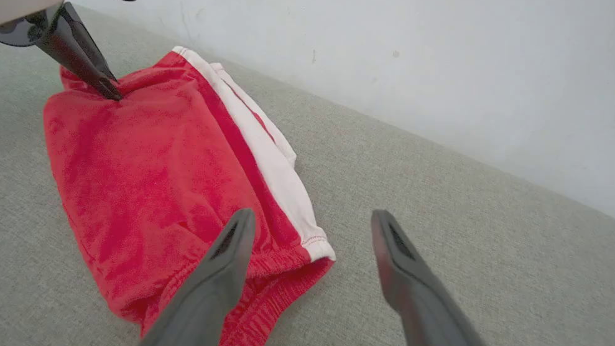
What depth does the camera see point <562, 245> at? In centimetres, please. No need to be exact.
28 cm.

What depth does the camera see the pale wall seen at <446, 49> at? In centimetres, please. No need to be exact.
42 cm.

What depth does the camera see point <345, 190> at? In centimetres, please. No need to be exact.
27 cm.

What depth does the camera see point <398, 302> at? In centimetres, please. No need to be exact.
8 cm.

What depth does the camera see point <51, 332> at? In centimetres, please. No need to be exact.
16 cm.

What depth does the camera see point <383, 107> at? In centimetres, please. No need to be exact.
51 cm.

